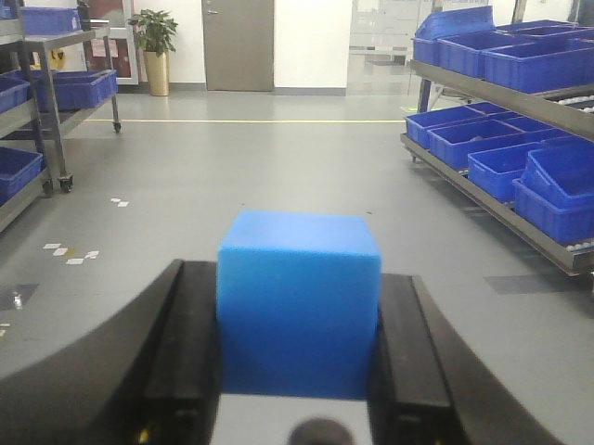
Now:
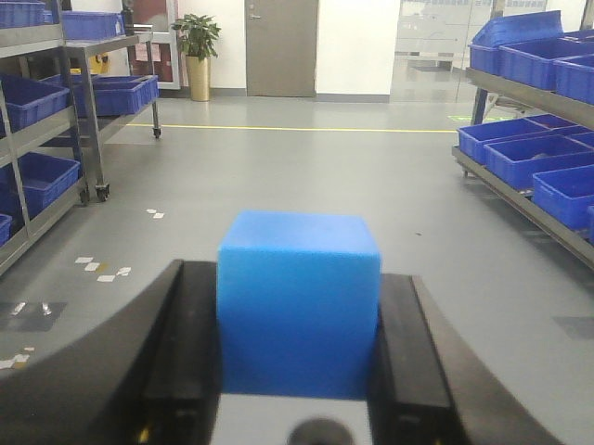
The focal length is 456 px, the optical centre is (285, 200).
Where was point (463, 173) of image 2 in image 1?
[412, 159]
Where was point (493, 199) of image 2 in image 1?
[438, 181]
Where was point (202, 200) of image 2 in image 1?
[166, 189]
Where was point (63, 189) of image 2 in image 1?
[27, 180]
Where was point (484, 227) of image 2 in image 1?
[428, 205]
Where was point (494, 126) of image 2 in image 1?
[436, 113]
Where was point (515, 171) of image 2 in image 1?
[453, 152]
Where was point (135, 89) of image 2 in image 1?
[94, 83]
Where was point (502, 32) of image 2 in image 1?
[440, 26]
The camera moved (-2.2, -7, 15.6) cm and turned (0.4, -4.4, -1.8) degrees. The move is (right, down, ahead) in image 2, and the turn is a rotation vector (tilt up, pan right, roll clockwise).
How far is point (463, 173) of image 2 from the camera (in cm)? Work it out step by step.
Same point in image 1: (412, 159)
Lens distortion: small
Without the rotation = (412, 159) rotated by (-0.4, 4.4, 1.8) degrees = (452, 166)
Parallax in x = 452 - 463 = -11 px
Pixels from centre = 452 - 285 = 167 px
Depth = (focal length * move right - pixels from centre * move ahead) / parallax = (456 * (-2.2) - 167 * 15.6) / (-11) = (-1003.2 - 2605.2) / (-11) = -3608.4 / (-11) = 328.0 cm
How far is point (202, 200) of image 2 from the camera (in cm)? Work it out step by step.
Same point in image 1: (166, 189)
Lens distortion: small
Without the rotation = (166, 189) rotated by (-0.4, 4.4, 1.8) degrees = (203, 189)
Parallax in y = 189 - 200 = -11 px
Pixels from centre = 189 - 200 = -11 px
Depth = (focal length * move down - pixels from centre * move ahead) / parallax = (456 * (-7) - (-11) * 15.6) / (-11) = (-3192 - (-171.6)) / (-11) = -3020.4 / (-11) = 274.6 cm
